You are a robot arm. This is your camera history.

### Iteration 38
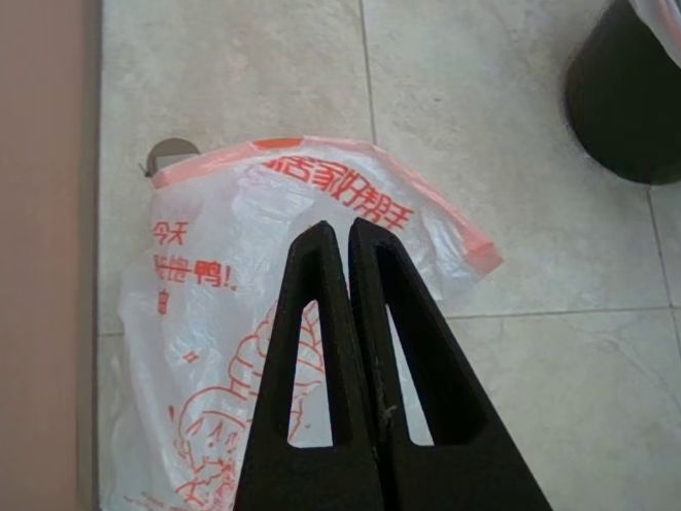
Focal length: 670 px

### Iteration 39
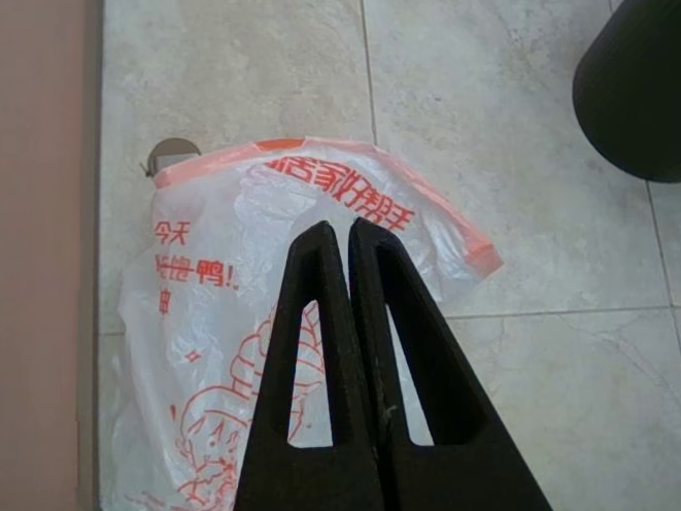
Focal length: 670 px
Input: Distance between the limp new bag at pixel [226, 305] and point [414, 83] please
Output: Approximately 42.0 centimetres
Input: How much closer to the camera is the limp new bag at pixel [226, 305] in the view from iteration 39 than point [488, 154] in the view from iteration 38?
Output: 29.4 centimetres
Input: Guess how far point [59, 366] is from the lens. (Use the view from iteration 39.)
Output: Approximately 51.9 centimetres
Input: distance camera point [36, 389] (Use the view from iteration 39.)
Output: Approximately 47.7 centimetres
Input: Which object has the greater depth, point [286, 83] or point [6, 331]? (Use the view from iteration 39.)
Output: Point [286, 83]
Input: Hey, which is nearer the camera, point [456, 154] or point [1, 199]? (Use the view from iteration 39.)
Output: Point [1, 199]
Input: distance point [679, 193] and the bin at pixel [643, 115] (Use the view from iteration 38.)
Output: Approximately 14.1 centimetres
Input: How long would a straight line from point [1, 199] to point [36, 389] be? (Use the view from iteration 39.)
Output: Approximately 14.2 centimetres
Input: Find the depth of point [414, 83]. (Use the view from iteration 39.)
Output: Approximately 78.5 centimetres
